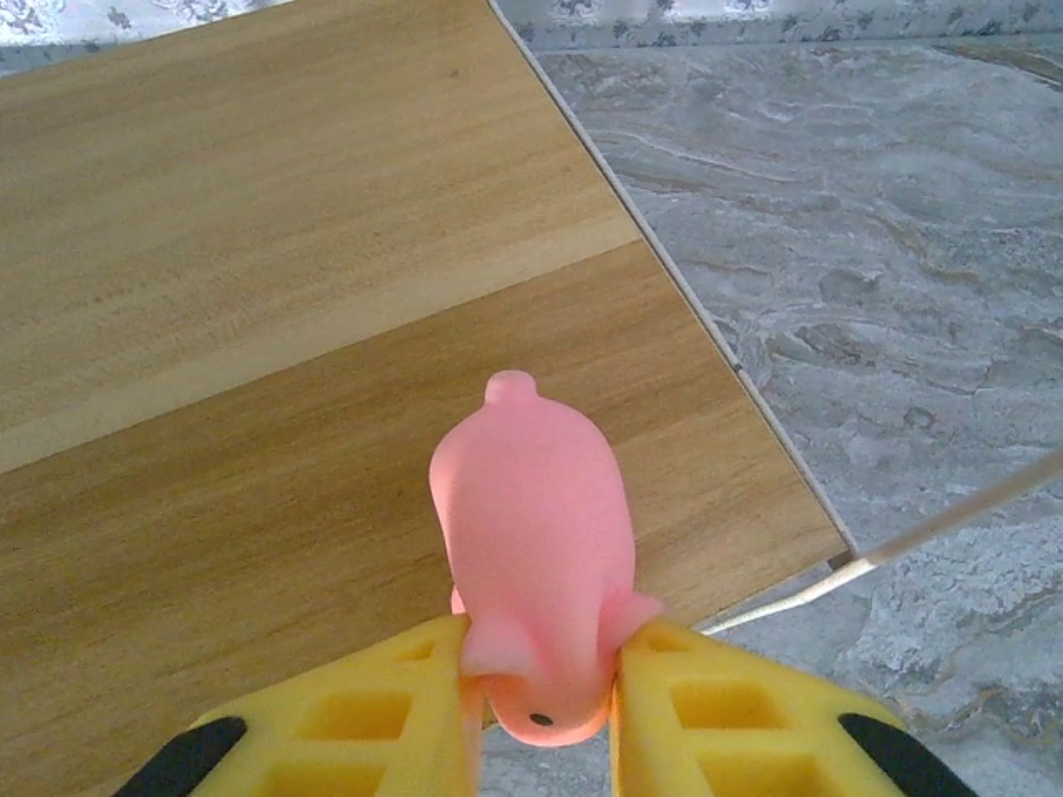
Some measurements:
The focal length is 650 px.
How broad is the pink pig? Around 1in, I'd say.
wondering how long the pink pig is My estimate is 2in.
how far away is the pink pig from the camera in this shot Close to 3in.
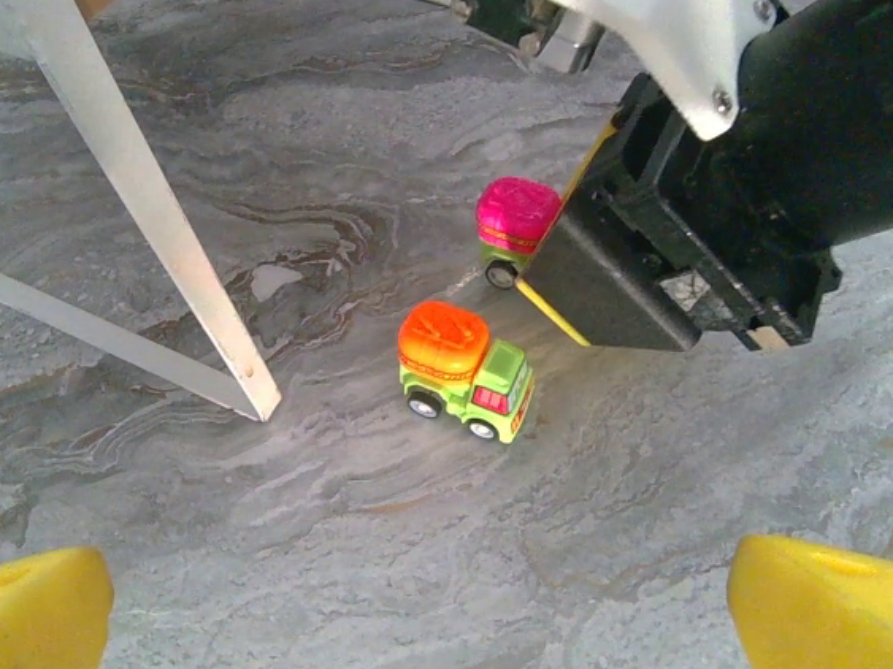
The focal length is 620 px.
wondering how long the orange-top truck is My estimate is 2in.
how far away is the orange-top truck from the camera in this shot Close to 8in.
